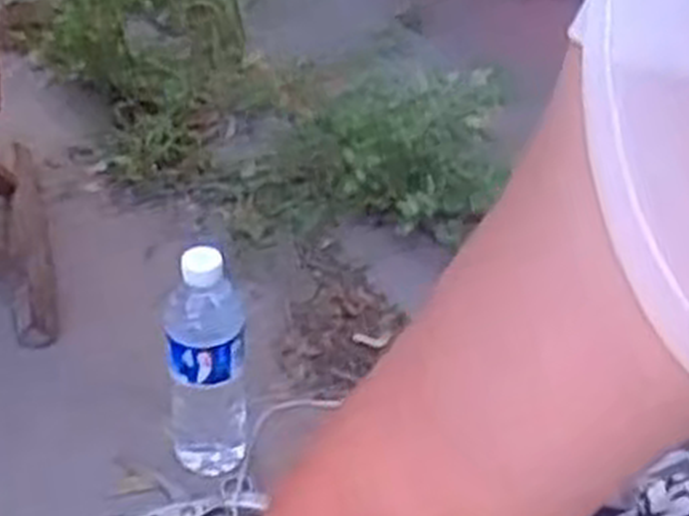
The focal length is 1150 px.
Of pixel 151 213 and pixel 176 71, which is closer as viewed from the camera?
pixel 151 213

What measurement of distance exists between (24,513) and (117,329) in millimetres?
214

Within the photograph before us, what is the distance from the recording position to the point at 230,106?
55.05 inches

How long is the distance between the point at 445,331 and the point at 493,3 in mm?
1371

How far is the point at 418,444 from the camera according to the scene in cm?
33.8

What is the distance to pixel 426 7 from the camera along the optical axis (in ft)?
5.42

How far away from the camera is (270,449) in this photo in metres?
1.03

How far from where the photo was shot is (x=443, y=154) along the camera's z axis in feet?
3.97

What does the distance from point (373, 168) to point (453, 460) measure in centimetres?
86.6

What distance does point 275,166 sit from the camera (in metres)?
1.33

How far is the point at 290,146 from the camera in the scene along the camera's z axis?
134.7cm

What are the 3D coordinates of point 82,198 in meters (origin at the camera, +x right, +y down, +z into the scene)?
(-0.294, -0.066, 1.306)

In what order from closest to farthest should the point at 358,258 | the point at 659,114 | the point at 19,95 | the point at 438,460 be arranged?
the point at 659,114 → the point at 438,460 → the point at 358,258 → the point at 19,95

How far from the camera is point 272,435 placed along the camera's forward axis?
40.73 inches

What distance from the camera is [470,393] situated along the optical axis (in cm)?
32.9

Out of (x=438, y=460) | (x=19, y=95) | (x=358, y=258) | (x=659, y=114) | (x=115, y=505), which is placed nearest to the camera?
(x=659, y=114)

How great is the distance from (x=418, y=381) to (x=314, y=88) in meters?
1.10

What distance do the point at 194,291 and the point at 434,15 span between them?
858 millimetres

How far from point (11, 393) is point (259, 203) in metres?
0.35

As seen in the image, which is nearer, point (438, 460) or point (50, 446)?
point (438, 460)

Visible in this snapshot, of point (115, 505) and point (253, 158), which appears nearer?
point (115, 505)

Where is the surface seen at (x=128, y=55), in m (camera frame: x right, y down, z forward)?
(-0.265, -0.250, 1.431)

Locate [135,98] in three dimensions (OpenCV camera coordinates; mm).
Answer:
(-251, -192, 1395)
